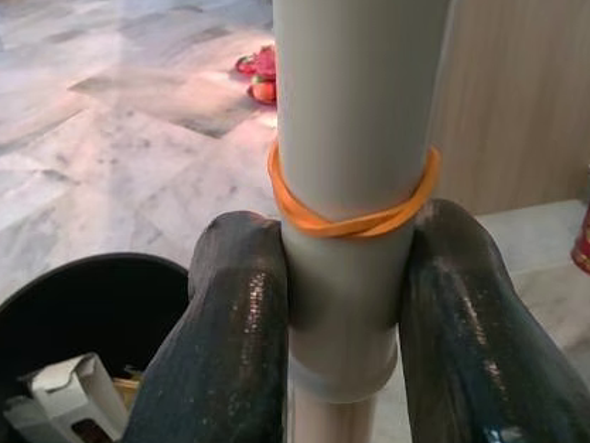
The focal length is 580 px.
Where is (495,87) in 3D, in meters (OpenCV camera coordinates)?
(0.350, -0.235, 0.997)

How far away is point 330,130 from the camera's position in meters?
0.069

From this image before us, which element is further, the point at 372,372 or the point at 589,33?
the point at 589,33

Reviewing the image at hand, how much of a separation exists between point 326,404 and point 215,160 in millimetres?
1358

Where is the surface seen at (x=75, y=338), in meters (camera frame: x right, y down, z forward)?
(-0.307, 0.164, 0.816)

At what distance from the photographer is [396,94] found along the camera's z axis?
0.066 m

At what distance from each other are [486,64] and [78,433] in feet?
2.701

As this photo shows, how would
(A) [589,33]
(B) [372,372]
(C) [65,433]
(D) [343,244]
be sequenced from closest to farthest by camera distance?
(D) [343,244] → (B) [372,372] → (C) [65,433] → (A) [589,33]

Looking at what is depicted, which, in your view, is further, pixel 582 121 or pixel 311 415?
pixel 582 121

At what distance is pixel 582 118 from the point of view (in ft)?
3.549

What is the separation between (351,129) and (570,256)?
117.4cm

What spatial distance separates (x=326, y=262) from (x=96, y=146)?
1555 millimetres

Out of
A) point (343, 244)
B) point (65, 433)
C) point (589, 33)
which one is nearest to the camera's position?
point (343, 244)

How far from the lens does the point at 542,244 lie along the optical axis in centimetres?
114.6

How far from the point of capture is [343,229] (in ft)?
0.251

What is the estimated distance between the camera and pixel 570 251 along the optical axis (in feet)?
3.686

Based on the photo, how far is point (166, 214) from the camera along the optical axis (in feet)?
4.245

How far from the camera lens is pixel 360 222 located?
0.076m

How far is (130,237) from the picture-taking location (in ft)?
4.073

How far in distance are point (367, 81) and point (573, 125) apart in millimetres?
1163

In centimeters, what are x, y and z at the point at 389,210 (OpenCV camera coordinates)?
(1.3, -0.2, 7.6)

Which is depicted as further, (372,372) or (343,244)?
(372,372)
